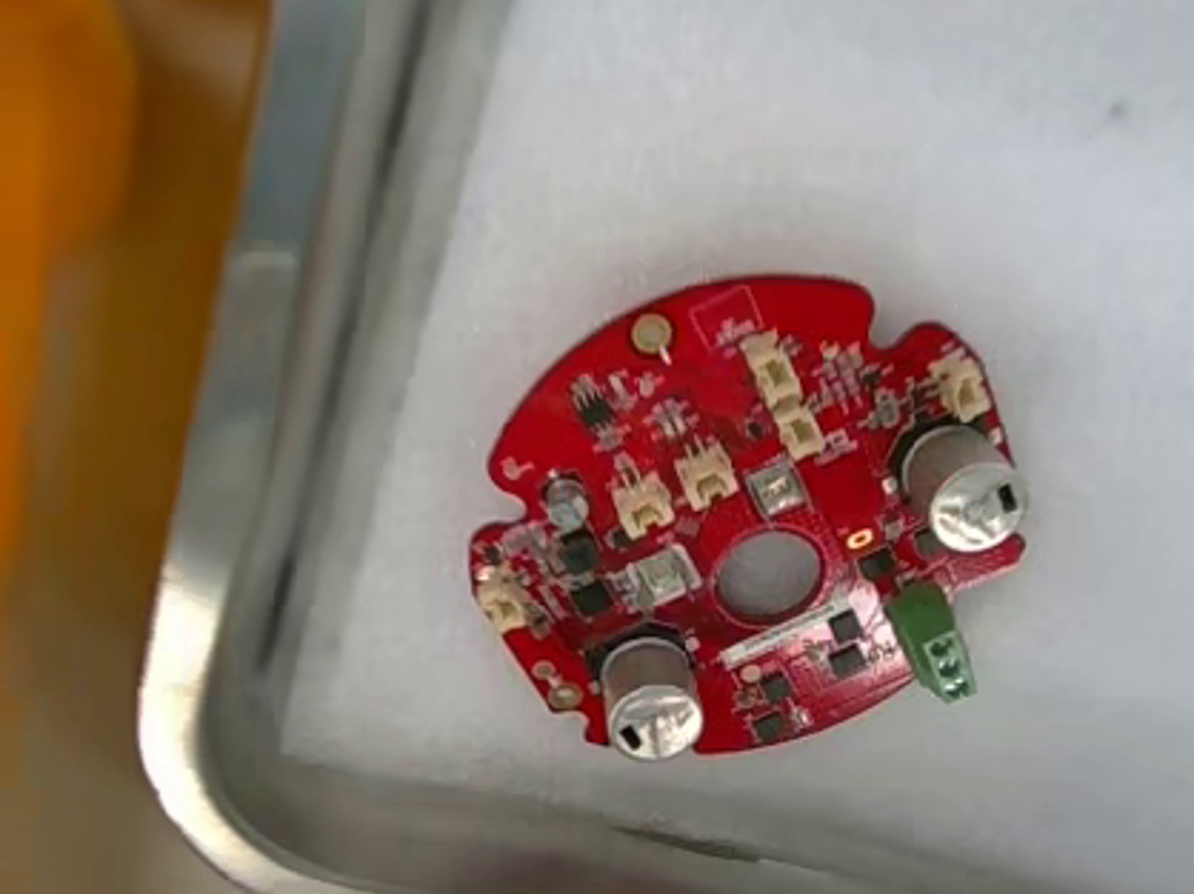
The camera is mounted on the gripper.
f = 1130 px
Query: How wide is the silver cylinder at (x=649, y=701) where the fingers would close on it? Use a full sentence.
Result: For the silver cylinder at (x=649, y=701), the width is 15 mm.
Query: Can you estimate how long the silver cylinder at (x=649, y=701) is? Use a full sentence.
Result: The true length of the silver cylinder at (x=649, y=701), not its pixel size, is 21 mm.
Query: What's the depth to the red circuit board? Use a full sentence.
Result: Relative to the camera, the red circuit board sits at a depth of 177 mm.
